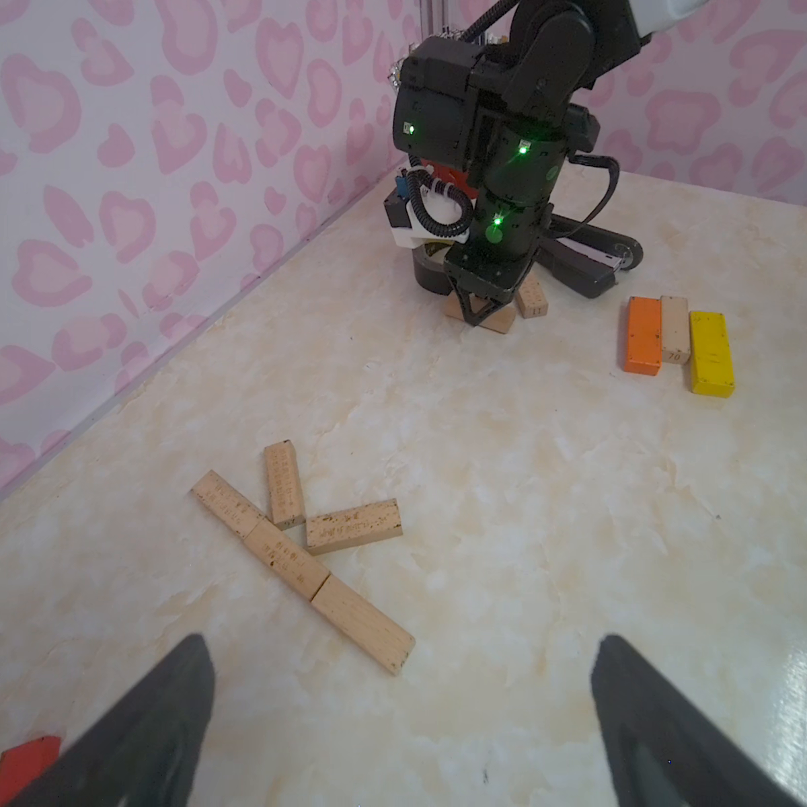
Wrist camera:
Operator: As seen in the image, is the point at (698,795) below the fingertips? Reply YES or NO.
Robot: YES
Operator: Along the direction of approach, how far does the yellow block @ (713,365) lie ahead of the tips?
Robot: ~30.8cm
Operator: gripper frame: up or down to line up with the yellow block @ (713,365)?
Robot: down
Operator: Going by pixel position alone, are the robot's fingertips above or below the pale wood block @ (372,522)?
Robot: below
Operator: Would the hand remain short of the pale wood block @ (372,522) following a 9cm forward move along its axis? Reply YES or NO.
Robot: YES
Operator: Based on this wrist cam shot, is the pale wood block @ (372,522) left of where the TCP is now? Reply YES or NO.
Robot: YES
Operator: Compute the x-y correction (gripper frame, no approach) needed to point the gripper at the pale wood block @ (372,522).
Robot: left by 2.3cm, down by 15.4cm
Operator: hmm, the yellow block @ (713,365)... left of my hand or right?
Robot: right
